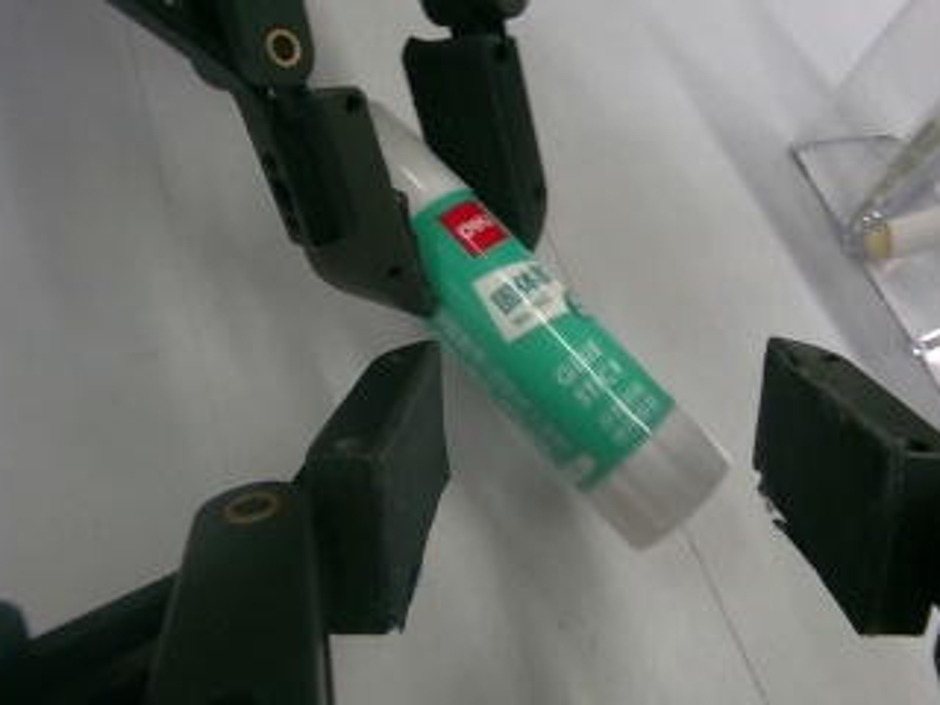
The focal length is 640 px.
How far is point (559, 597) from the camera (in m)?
0.138
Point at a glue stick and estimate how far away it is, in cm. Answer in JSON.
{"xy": [644, 462], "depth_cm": 10.7}
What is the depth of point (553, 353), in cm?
11.0
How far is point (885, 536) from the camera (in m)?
0.071
